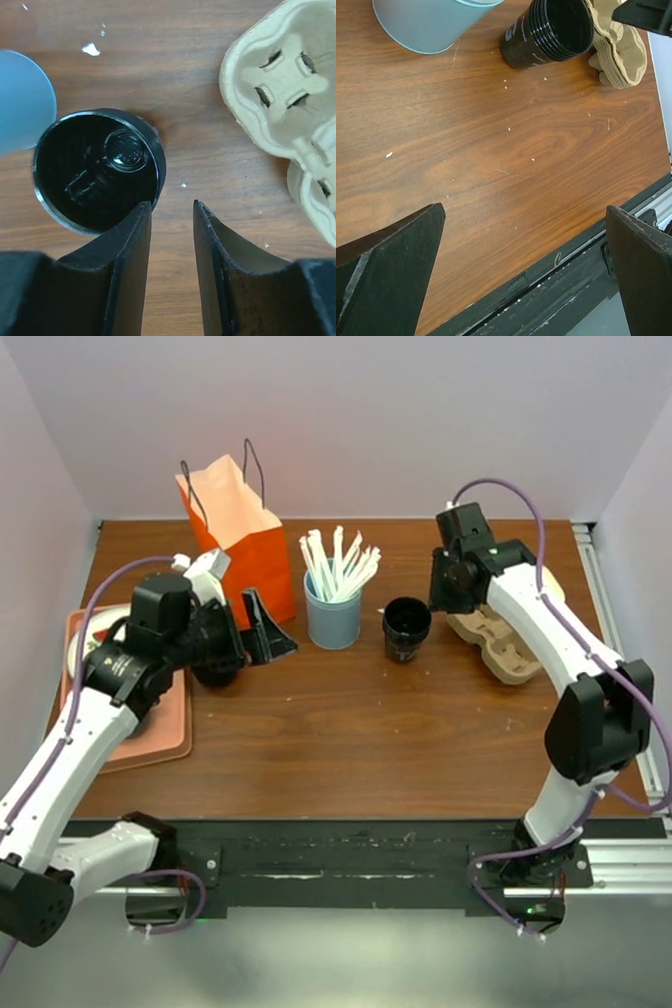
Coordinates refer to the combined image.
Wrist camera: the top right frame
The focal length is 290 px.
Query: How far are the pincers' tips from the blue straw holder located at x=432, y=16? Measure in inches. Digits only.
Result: 9.3
